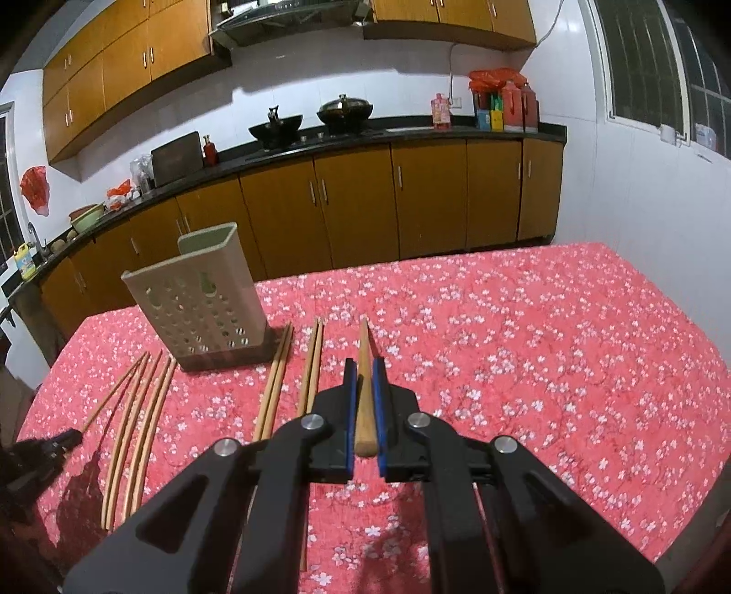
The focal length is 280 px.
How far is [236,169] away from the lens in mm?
1176

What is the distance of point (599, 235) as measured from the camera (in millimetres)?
1217

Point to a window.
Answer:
(663,60)

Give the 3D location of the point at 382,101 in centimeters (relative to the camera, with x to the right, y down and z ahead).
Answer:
(12.1, -132.0, 154.7)

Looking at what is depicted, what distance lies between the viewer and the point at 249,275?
0.928 ft

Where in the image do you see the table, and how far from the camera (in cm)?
(548,366), 24.2 cm

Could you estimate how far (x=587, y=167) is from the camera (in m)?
1.151

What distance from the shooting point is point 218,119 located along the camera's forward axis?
1429 mm

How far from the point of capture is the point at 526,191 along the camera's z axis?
56.77 inches

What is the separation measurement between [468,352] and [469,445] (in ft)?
0.729

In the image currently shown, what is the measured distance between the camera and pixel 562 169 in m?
1.371

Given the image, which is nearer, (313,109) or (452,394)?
(452,394)

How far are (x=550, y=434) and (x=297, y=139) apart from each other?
1681mm

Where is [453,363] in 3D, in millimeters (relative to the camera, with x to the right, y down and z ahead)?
(90, 66, 270)

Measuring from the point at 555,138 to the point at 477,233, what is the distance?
0.868 meters

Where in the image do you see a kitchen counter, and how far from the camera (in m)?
(366, 137), 1.233 m

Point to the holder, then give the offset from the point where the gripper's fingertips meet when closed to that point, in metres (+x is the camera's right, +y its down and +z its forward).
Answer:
[201, 302], offset (-0.162, -0.032, 0.115)

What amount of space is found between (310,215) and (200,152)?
1.032 m

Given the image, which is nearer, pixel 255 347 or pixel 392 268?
pixel 255 347

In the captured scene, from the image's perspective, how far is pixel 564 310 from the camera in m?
0.308
